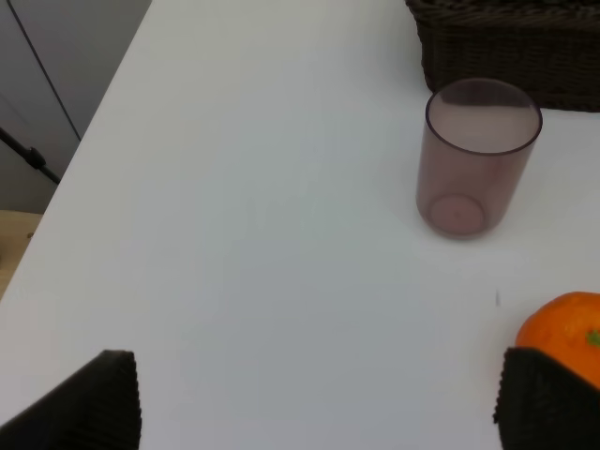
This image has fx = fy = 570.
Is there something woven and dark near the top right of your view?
Yes, a dark woven item is partly visible there.
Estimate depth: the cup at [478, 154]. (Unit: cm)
30.9 cm
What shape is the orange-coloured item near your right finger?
It looks rounded, though part of it is out of view.
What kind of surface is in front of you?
A plain white tabletop.
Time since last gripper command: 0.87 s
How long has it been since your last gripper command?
0.87 seconds.
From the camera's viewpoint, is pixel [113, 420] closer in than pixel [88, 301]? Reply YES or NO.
YES
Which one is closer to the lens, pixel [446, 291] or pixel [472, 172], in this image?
Pixel [472, 172]
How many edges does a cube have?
A cube has 12 edges.
